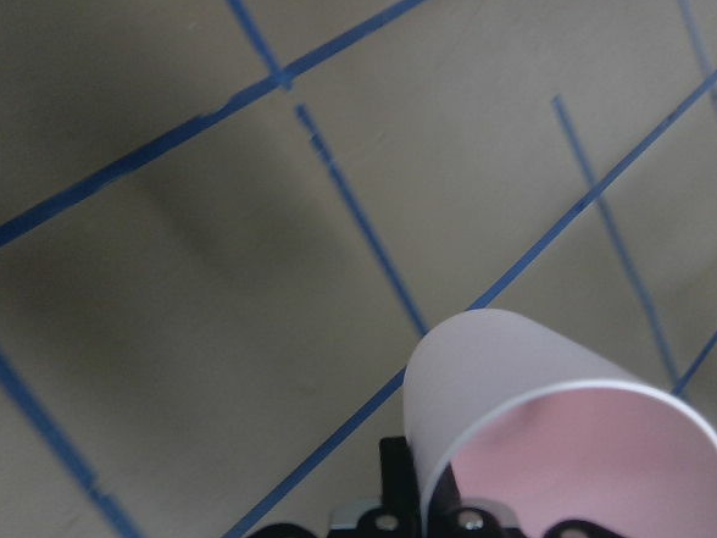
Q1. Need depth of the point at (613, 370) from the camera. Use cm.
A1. ~13.6 cm

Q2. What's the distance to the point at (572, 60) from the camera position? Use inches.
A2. ~21.2 in

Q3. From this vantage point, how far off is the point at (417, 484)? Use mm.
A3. ~136 mm

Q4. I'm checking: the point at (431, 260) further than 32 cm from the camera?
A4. yes

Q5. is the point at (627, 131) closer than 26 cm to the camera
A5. no

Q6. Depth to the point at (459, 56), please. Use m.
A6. ~0.475 m

